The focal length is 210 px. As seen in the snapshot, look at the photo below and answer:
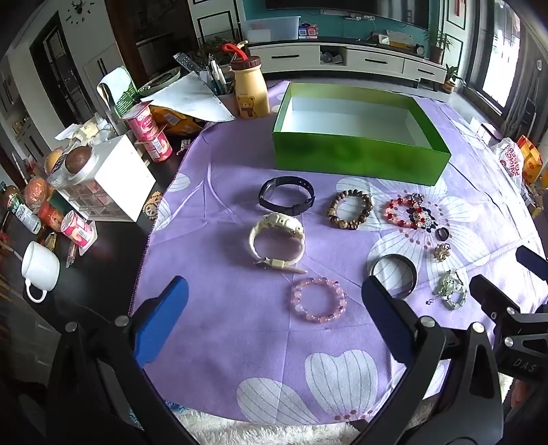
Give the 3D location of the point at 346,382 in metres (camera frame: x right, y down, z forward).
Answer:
(0.075, 0.170, 0.157)

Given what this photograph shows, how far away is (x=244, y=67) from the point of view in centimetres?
33.6

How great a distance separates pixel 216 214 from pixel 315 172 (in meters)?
0.16

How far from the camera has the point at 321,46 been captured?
1.37 m

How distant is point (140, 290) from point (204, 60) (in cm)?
197.3

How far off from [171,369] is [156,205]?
0.26m

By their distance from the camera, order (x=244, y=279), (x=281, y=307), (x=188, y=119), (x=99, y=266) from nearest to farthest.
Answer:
(x=281, y=307)
(x=244, y=279)
(x=99, y=266)
(x=188, y=119)

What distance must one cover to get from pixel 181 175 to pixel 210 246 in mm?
167

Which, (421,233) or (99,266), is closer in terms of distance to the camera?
(421,233)

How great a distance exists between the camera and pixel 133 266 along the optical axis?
26.1 cm

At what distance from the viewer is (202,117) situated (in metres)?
0.35

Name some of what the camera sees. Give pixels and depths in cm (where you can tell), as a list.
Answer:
- pink bead bracelet (319, 300)
- red bead bracelet (402, 212)
- brown bead bracelet (350, 210)
- white fluffy rug (240, 431)
- black watch (287, 196): 29.9 cm
- white organizer (113, 178): 25.2 cm

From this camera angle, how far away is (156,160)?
15.32 inches

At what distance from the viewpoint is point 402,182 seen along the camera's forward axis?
0.958ft

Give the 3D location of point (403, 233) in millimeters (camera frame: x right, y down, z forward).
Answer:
(174, 22, 245)

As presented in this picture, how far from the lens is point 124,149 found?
26.7 cm

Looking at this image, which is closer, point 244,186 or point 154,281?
point 154,281

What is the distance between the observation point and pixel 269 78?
1623 mm
